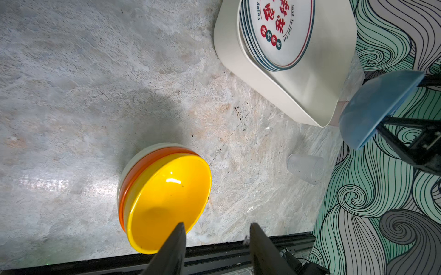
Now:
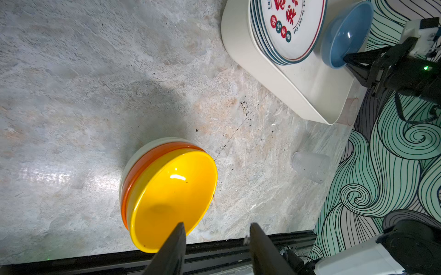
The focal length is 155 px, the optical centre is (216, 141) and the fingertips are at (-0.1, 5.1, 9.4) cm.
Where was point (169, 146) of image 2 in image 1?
[164, 150]
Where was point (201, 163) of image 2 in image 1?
[195, 167]
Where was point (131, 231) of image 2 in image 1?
[128, 233]
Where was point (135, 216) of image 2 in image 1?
[131, 219]
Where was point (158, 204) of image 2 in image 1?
[154, 207]
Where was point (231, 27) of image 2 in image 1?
[223, 37]
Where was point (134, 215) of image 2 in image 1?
[131, 217]
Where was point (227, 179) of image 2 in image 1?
[223, 182]
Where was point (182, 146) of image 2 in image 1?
[177, 151]
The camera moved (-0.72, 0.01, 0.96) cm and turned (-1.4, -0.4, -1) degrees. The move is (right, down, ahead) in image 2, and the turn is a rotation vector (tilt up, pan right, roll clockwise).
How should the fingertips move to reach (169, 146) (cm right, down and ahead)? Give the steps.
In image 1: (164, 150)
Lens distortion: small
Without the rotation = (164, 150) rotated by (1.4, 0.4, 1) degrees = (165, 145)
Shift in x = 165 - 169 = -4 px, too small to triangulate
Depth by eye: about 16.4 cm
Right of the camera = (x - centre x) * depth / focal length = (169 - 216) * 16.4 / 155 = -5.0 cm
Down from the camera = (y - centre y) * depth / focal length = (146 - 141) * 16.4 / 155 = 0.5 cm
From the fingertips = (right, down, depth) - fingertips = (-5.0, 0.5, 16.4) - (-0.1, 5.1, 9.4) = (-4.9, -4.6, 7.0) cm
Would closing now pinch that exact spot? no
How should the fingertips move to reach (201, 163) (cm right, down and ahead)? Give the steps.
In image 1: (195, 167)
Lens distortion: small
Without the rotation = (195, 167) rotated by (1.4, 0.4, 1) degrees = (196, 163)
Shift in x = 196 - 201 = -5 px, too small to triangulate
Depth by eye: about 19.4 cm
Right of the camera: about -2.0 cm
Down from the camera: about 2.6 cm
From the fingertips = (right, down, depth) - fingertips = (-2.0, 2.6, 19.4) - (-0.1, 5.1, 9.4) = (-1.9, -2.5, 10.0) cm
Would closing now pinch that exact spot? no
